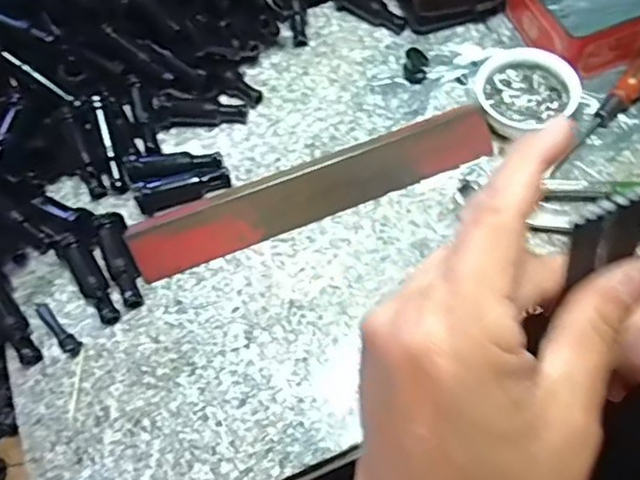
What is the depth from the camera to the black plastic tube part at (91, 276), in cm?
39.5
